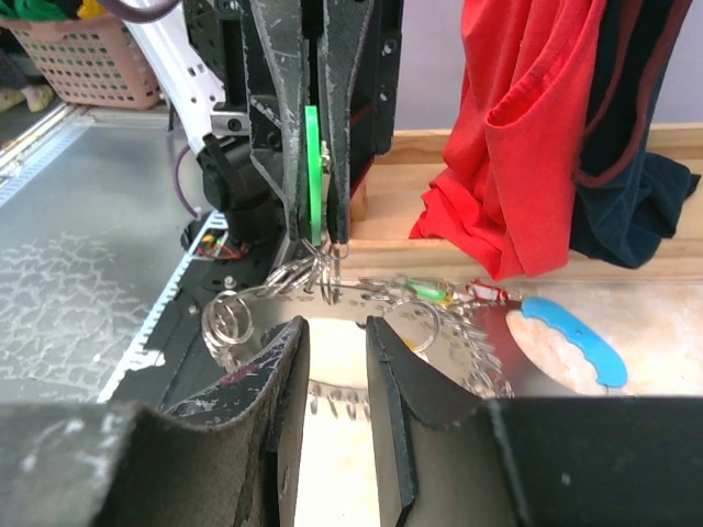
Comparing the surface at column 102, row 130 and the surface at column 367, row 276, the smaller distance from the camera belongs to the surface at column 367, row 276.
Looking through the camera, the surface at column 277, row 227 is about 54.1 centimeters away.
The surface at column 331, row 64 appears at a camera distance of 12.9 centimeters.
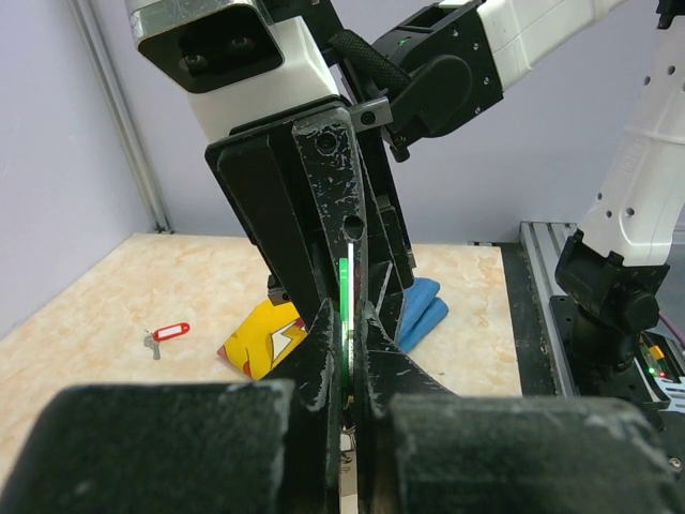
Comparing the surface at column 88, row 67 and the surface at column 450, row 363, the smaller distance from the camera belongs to the surface at column 450, row 363.
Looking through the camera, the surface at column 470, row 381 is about 46.5 centimeters away.
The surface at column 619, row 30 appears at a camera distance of 56.1 centimeters.
